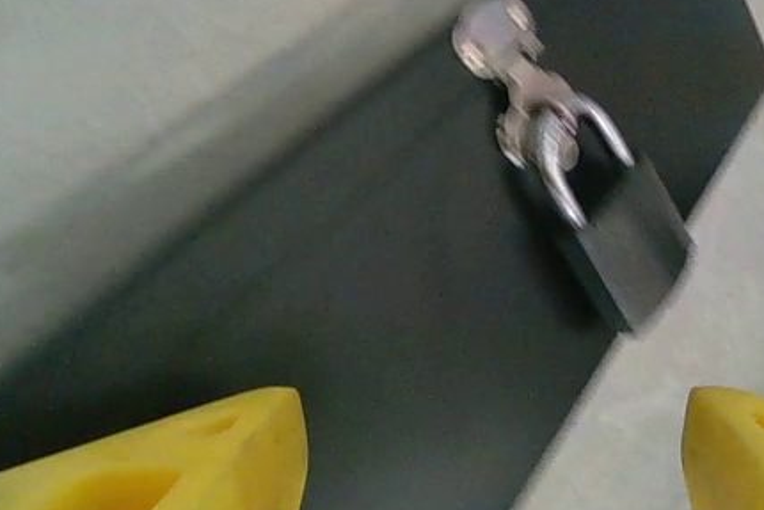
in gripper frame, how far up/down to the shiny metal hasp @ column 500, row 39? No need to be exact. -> The up/down move of the end effector in its own frame that lines it up with the shiny metal hasp @ column 500, row 39 is 3cm up.
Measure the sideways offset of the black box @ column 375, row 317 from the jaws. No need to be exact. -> With respect to the gripper tips, the lateral displacement of the black box @ column 375, row 317 is 2cm to the left.
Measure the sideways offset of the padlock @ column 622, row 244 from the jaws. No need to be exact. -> With respect to the gripper tips, the lateral displacement of the padlock @ column 622, row 244 is 3cm to the right.
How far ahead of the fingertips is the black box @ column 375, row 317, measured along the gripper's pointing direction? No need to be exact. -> Counting only the direction the gripper points, the black box @ column 375, row 317 is ahead of the jaw tips by 3cm.
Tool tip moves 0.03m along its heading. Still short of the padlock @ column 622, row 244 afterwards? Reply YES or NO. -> YES
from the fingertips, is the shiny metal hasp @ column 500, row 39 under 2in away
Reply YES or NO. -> NO
